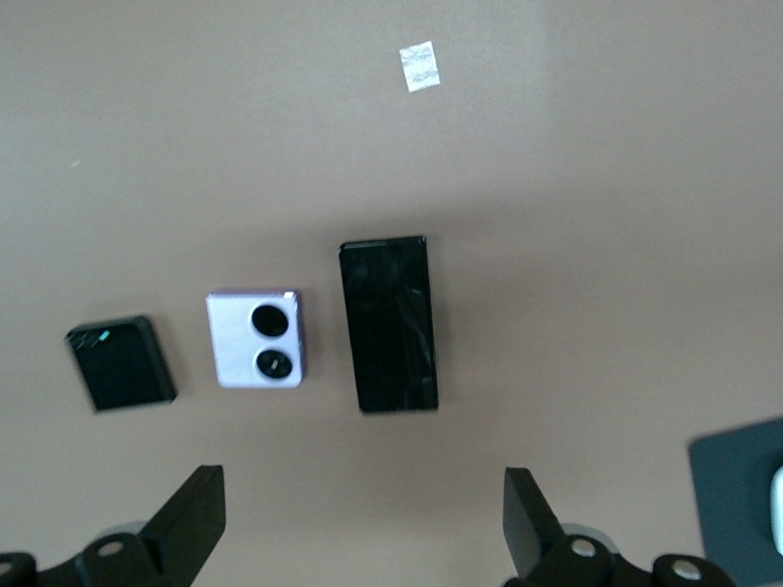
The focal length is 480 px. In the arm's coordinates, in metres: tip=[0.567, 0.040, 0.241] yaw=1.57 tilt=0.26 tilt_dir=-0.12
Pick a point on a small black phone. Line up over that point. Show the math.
Small black phone: at (384, 272)
Spot straight below the gripper: (390, 278)
Error right in the image ≈ -0.004 m
Error up in the image ≈ 0.005 m
Image right, in the arm's axes = (cos(yaw), sin(yaw)) = (cos(1.57), sin(1.57)) = (0.001, 1.000)
Image up, in the arm's axes = (-sin(yaw), cos(yaw)) = (-1.000, 0.001)
Move = error right · image right + error up · image up = -0.004 · (0.001, 1.000) + 0.005 · (-1.000, 0.001) = (-0.005, -0.004) m
Goal = tip + move = (0.567, 0.040) + (-0.005, -0.004) = (0.562, 0.036) m
Length of the move = √((-0.005)² + (-0.004)²) = 0.006 m
Lined up already (within 0.02 m)? 0.006 < 0.02, so yes
